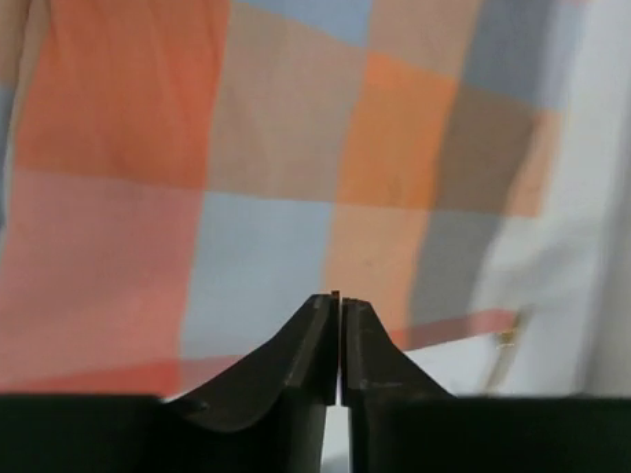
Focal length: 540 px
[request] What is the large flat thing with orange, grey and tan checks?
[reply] A checked cloth.
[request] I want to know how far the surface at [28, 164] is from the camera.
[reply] ~252 mm
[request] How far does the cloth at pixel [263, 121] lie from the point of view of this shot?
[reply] ~321 mm
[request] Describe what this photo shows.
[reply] A checked cloth in orange, red, tan and grey lies over a pale surface and fills much of the view. The dark fingers of a gripper reach in from the bottom, and a small, blurry yellowish-brown object sits near the cloth's lower right corner. The picture is rather blurry overall.
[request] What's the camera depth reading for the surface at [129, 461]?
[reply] ~38 mm
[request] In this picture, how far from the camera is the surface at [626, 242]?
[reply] ~752 mm
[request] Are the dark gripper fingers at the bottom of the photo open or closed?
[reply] They look closed, with their tips almost touching.
